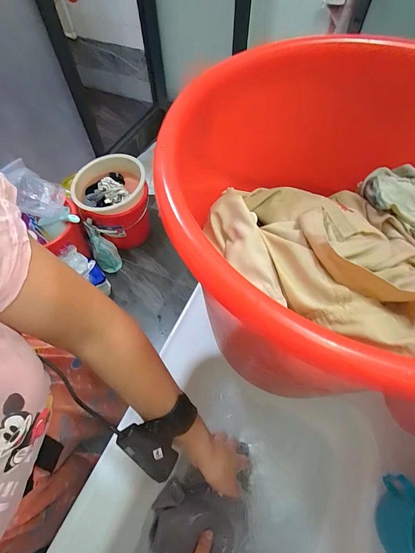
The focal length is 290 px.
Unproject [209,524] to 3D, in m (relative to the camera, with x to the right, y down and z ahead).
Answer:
(0.003, 0.370, 0.427)

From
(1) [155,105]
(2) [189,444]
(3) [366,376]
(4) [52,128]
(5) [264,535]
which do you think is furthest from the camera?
(1) [155,105]

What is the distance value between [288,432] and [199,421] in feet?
0.697

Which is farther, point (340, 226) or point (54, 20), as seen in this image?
point (54, 20)

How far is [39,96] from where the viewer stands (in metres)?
1.408

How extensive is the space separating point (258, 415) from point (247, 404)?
25 mm

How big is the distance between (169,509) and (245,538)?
4.68 inches

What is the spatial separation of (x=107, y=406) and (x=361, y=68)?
0.668 meters

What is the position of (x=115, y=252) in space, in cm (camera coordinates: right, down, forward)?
(-48.6, -12.5, 150.6)

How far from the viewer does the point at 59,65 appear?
1366mm

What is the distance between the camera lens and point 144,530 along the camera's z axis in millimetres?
429

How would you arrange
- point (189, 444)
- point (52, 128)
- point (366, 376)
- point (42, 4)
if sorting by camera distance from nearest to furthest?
point (366, 376) → point (189, 444) → point (42, 4) → point (52, 128)

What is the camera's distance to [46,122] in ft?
4.939

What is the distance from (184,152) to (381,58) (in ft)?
0.741

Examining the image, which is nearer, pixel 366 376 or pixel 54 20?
pixel 366 376

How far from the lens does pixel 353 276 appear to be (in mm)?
232

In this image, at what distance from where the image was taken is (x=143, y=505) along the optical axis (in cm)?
44.2

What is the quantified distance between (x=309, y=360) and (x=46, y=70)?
1782 mm

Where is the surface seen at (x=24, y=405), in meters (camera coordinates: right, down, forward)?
(-0.135, 0.096, 0.211)

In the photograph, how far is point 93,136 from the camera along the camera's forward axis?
5.596ft

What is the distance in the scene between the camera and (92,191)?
1.430 m

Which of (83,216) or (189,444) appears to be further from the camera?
(83,216)

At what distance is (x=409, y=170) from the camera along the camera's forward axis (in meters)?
0.357
